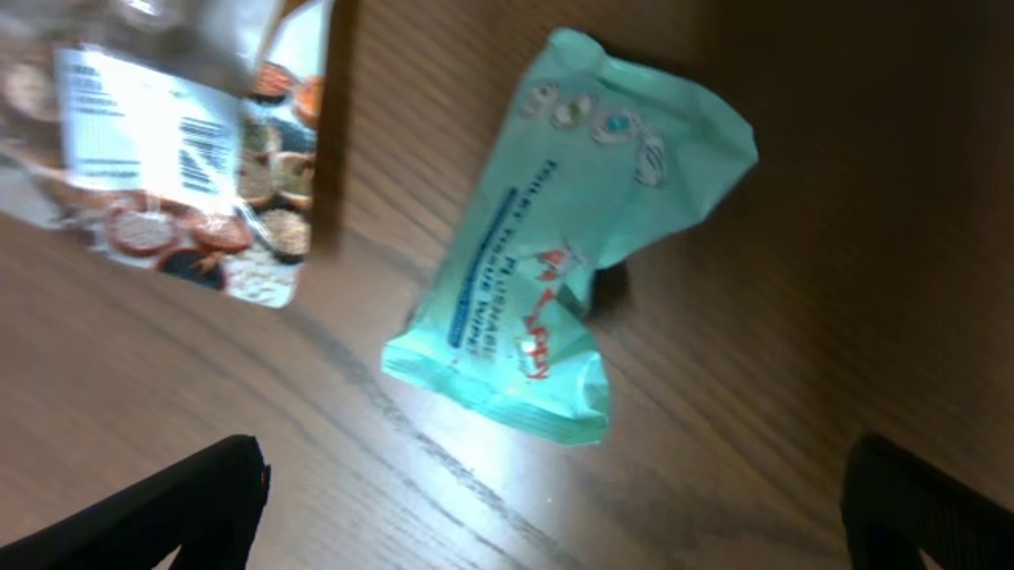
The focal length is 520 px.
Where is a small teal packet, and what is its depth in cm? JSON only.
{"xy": [625, 149], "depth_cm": 13.2}
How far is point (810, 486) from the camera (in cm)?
19.5
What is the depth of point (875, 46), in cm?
16.6
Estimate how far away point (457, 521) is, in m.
0.214
